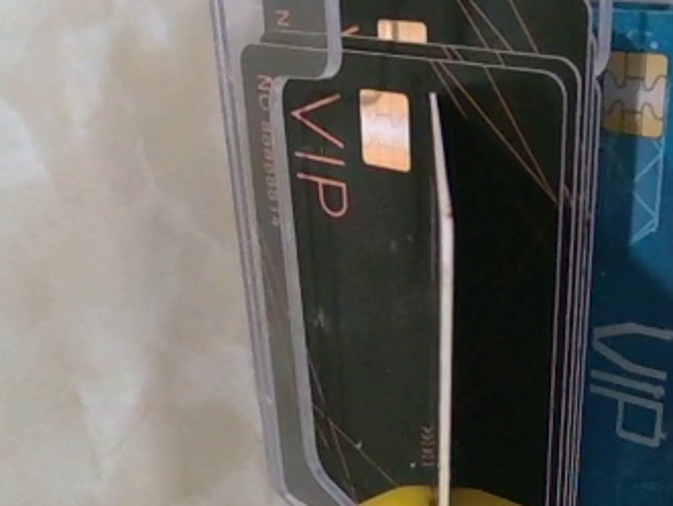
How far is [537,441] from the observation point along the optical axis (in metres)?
0.117

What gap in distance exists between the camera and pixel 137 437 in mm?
143

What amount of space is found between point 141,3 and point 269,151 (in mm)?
28

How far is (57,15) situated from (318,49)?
0.120 ft

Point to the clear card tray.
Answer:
(263, 346)

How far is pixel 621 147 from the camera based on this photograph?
10.3 cm

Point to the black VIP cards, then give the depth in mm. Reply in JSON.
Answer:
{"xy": [354, 283], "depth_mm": 125}

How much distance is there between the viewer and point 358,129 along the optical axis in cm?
11.3

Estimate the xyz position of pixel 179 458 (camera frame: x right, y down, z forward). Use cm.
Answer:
(-2.8, 3.7, 14.8)

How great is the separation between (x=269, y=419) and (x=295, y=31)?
0.074 m

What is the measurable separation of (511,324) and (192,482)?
0.072 m

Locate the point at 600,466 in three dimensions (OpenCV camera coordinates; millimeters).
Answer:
(42, 34, 124)

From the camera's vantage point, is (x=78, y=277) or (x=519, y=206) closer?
(x=519, y=206)

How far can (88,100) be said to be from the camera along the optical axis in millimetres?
121

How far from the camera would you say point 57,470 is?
5.45 inches

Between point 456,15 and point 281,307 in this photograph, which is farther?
point 281,307

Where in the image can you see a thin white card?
(446, 344)

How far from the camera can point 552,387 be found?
11.2 cm

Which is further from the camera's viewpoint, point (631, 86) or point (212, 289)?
point (212, 289)

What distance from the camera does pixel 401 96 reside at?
107 mm
